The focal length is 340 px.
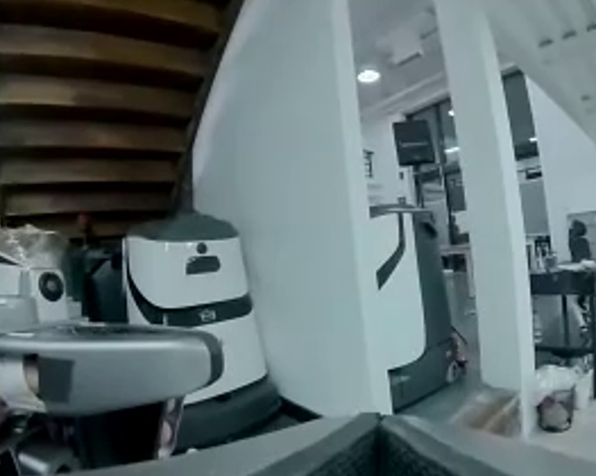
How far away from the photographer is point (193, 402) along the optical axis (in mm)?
1464

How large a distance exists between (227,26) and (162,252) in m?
1.23

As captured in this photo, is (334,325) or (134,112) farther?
(134,112)

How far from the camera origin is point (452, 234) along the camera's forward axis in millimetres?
7154

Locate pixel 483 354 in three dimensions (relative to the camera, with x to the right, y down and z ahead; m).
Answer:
(0.987, 0.646, 1.611)

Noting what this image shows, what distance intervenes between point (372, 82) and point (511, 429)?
306.95 inches

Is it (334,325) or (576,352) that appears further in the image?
(576,352)

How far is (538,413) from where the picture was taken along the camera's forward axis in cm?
144.2

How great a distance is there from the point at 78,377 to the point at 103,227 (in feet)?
8.91

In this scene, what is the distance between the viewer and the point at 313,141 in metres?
1.39

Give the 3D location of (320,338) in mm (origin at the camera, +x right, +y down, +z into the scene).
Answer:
(86, 426, 1419)

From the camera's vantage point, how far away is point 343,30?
50.97 inches

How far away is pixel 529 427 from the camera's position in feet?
4.63

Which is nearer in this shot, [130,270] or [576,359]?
[130,270]

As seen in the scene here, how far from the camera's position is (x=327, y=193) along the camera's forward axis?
4.334 feet

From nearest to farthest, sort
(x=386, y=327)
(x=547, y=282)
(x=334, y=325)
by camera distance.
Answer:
1. (x=334, y=325)
2. (x=386, y=327)
3. (x=547, y=282)

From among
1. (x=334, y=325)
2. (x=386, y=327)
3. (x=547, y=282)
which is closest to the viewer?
(x=334, y=325)

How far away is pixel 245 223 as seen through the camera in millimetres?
1954

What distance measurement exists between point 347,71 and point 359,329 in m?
1.00

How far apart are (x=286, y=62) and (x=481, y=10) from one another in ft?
4.02

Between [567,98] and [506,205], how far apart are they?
119.05 inches

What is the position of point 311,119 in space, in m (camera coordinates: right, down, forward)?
(0.045, -0.493, 1.393)

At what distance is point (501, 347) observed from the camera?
1520mm
